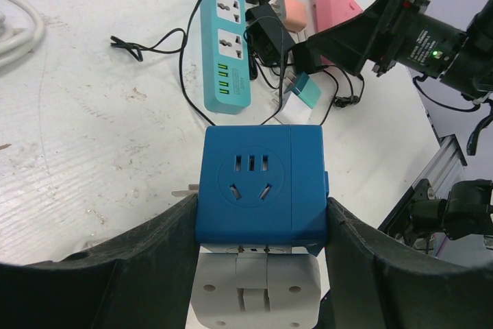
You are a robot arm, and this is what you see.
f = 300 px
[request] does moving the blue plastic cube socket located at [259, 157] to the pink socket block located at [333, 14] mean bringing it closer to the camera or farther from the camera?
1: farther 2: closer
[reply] 1: farther
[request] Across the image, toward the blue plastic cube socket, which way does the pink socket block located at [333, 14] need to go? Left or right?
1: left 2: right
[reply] 1: left
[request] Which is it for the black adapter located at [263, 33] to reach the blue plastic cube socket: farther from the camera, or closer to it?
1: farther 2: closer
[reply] 2: closer
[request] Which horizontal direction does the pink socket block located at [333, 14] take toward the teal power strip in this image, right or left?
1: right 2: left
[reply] 2: left
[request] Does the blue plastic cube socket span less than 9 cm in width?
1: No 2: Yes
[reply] 2: Yes
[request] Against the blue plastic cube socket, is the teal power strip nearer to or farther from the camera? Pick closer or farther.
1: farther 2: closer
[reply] 1: farther
